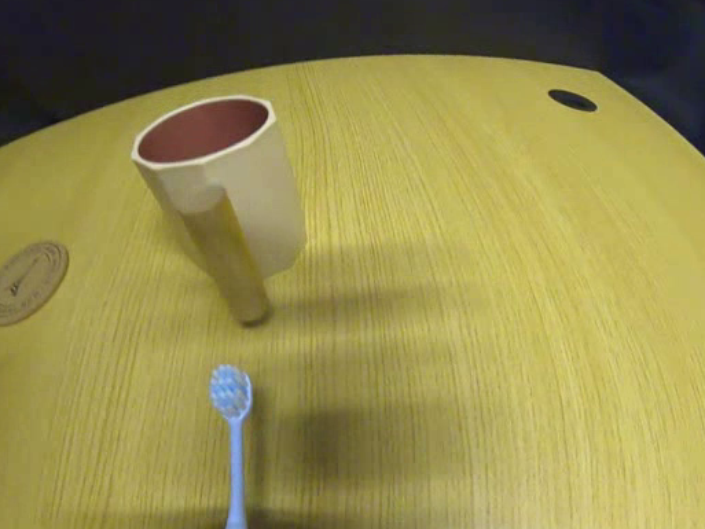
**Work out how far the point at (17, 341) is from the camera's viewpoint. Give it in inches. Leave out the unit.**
9.8

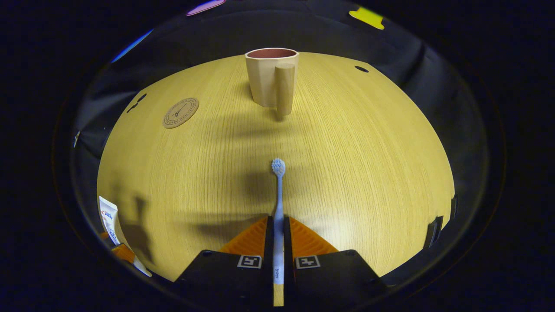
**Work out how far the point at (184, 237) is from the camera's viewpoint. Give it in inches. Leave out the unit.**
5.0

